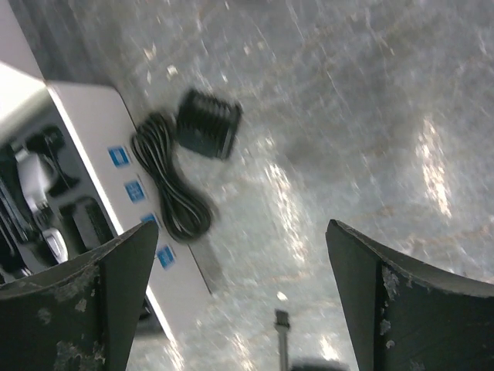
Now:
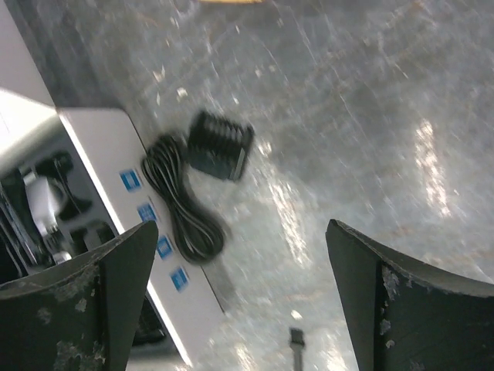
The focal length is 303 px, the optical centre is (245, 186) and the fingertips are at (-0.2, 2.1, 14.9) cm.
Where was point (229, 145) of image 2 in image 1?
[217, 123]
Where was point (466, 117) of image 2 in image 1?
[452, 95]
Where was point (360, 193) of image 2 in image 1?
[346, 172]
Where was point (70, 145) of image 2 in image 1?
[59, 120]
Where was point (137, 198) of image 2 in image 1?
[125, 174]
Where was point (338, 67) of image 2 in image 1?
[325, 44]
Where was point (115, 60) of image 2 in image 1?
[107, 38]
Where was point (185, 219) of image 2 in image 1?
[173, 198]
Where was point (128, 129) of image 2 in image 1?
[119, 107]
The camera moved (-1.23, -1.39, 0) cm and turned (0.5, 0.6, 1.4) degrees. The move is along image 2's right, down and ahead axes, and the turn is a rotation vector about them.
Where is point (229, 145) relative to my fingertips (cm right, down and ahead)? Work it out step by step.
In image 1: (217, 123)
Lens distortion: small
With the camera's turn undone = (217, 123) rotated by (-0.5, -0.6, -1.4) degrees = (212, 126)
Disparity in y = 126 - 145 = -19 px
Pixels from centre = 126 - 186 = -60 px
Depth = (focal length * move down - pixels from centre * move ahead) / disparity = (303 * (-1.39) - (-60) * 0) / (-19) = (-421.17 - 0) / (-19) = -421.17 / (-19) = 22.2 cm
Right of the camera = (x - centre x) * depth / focal length = (229 - 245) * 22.2 / 303 = -1.2 cm
Down from the camera = (y - centre y) * depth / focal length = (145 - 186) * 22.2 / 303 = -3.0 cm
Offset = (right, down, depth) - fingertips = (-1.2, -3.0, 22.2) - (-0.2, 2.1, 14.9) = (-1.0, -5.1, 7.3) cm
Between the fingers? no
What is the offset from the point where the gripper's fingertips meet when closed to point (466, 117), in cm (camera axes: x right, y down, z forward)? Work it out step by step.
In image 1: (452, 95)
Lens distortion: small
With the camera's turn undone = (452, 95) rotated by (-0.5, -0.6, -1.4) degrees = (445, 94)
Disparity in y = 94 - 117 = -23 px
Pixels from centre = 94 - 186 = -92 px
Depth = (focal length * move down - pixels from centre * move ahead) / disparity = (303 * (-1.39) - (-92) * 0) / (-23) = (-421.17 - 0) / (-23) = -421.17 / (-23) = 18.3 cm
Right of the camera: about 13.5 cm
Down from the camera: about -4.2 cm
Offset = (right, down, depth) - fingertips = (13.5, -4.2, 18.3) - (-0.2, 2.1, 14.9) = (13.7, -6.3, 3.4) cm
Between the fingers? no
